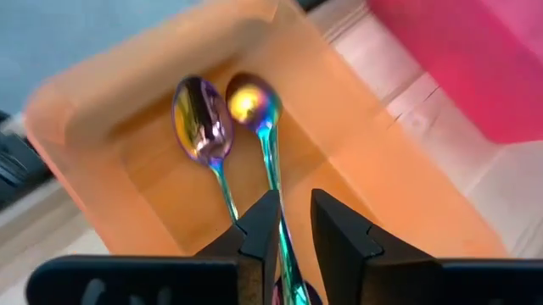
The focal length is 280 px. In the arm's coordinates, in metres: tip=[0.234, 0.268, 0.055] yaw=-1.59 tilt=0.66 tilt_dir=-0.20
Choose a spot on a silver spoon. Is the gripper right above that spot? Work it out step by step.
Silver spoon: at (200, 117)
Where the gripper would land: (275, 216)
Offset right in the image ≈ -0.047 m
Offset up in the image ≈ 0.053 m
Image right, in the arm's axes = (cos(yaw), sin(yaw)) = (cos(-1.59), sin(-1.59)) = (-0.019, -1.000)
Image up, in the arm's axes = (-sin(yaw), cos(yaw)) = (1.000, -0.019)
Move = offset right × image right + offset up × image up = -0.047 × (-0.019, -1.000) + 0.053 × (1.000, -0.019) = (0.054, 0.046) m
Goal = tip + move = (0.234, 0.268) + (0.054, 0.046) = (0.288, 0.314) m
Length of the move = √(0.054² + 0.046²) = 0.071 m
Lined up (within 0.02 m)? 0.071 ≥ 0.02, so no
